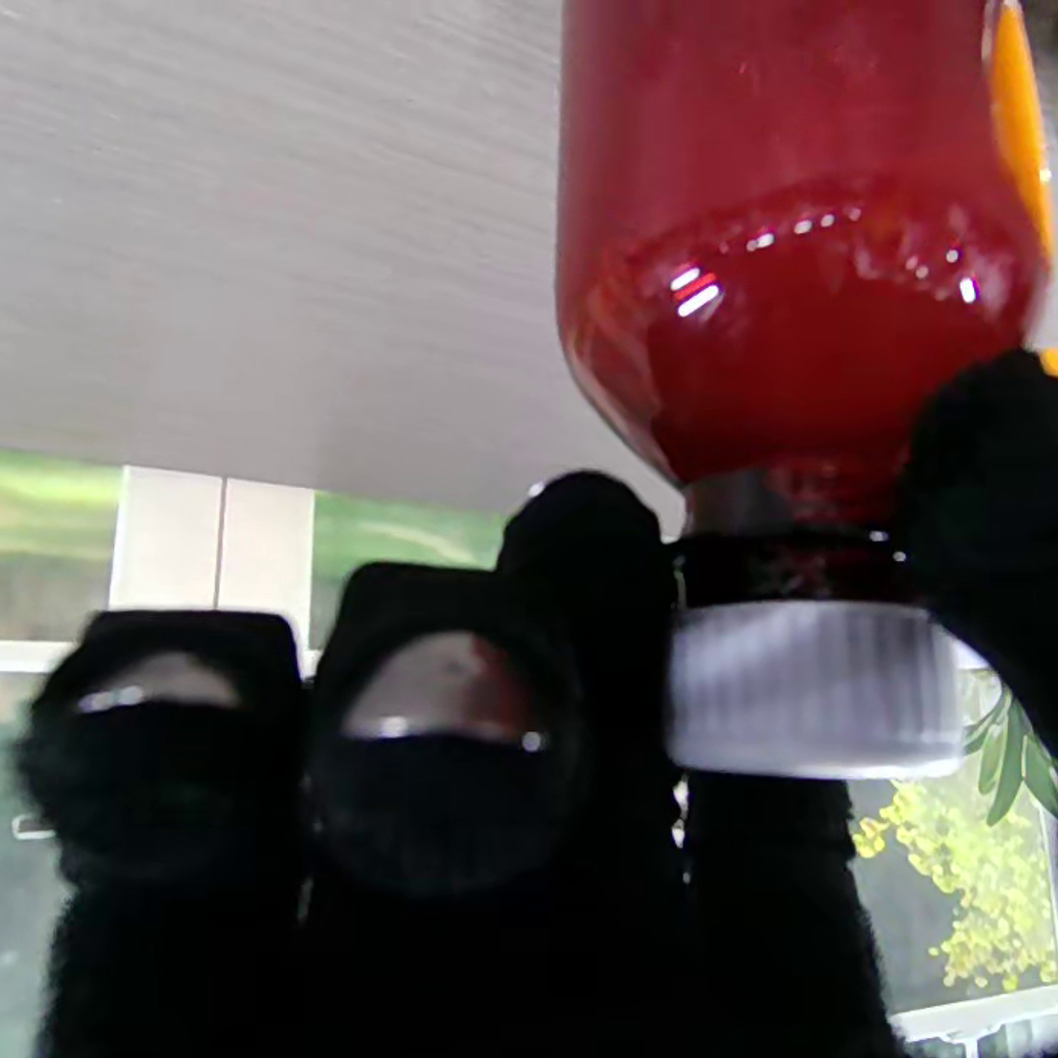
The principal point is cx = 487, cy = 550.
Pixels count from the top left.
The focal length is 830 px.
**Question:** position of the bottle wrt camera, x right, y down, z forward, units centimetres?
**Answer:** (2.8, -3.3, 8.1)

